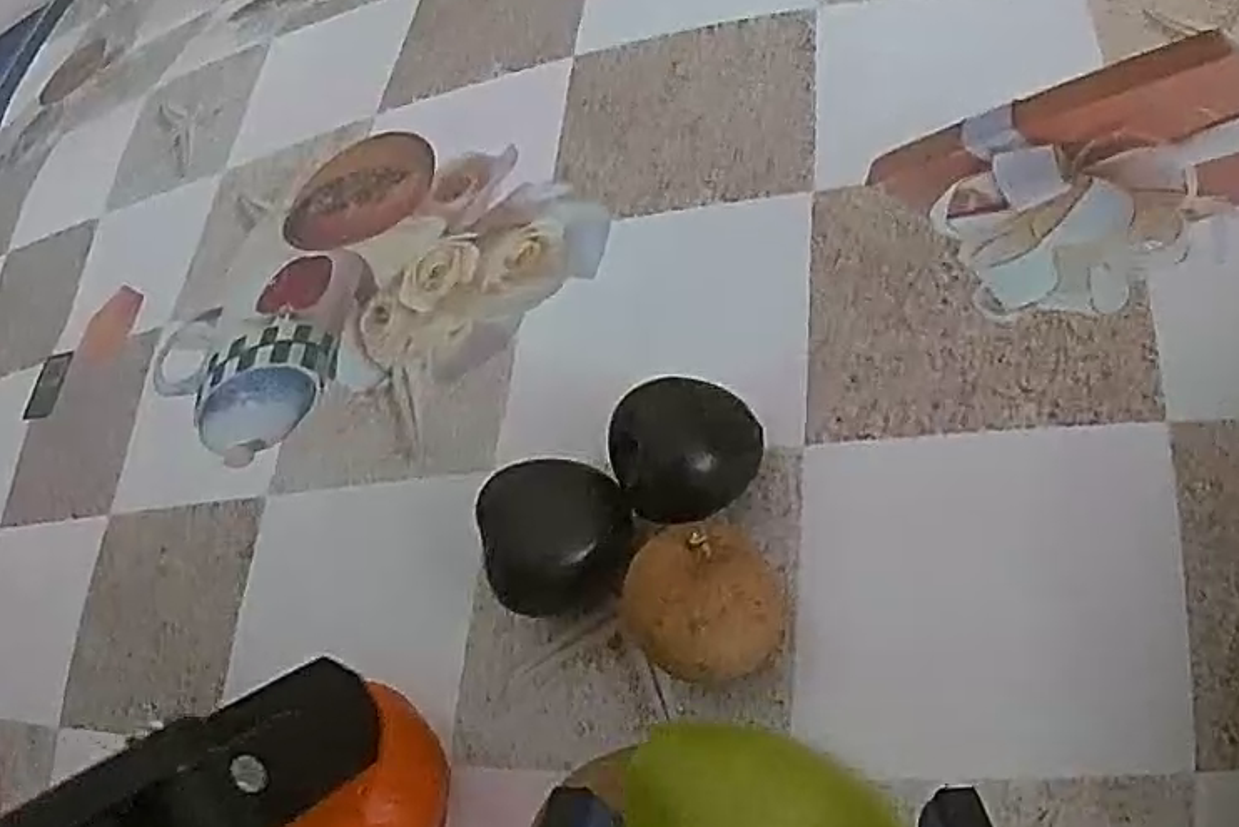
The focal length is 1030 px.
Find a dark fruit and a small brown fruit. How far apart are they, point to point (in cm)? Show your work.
Dark fruit: at (688, 443), depth ≈ 17.3 cm
Small brown fruit: at (697, 602), depth ≈ 15.9 cm
Difference across the image ≈ 2.6 cm
Depth difference = 17.3 − 15.9 = 1.4 cm
Distance = √(difference across the image² + depth difference²) = √(2.6² + 1.4²) = 3.0 cm
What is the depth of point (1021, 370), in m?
0.18
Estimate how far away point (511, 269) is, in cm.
22.6
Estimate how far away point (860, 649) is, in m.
0.17
